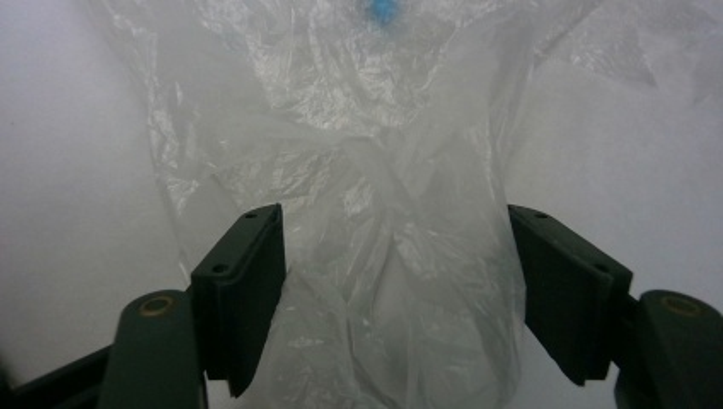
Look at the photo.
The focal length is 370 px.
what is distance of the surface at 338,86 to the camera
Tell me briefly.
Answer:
About 13.4cm from the camera.
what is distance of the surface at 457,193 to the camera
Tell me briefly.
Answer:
About 10.9cm from the camera.
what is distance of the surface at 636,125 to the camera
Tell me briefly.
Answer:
About 13.4cm from the camera.
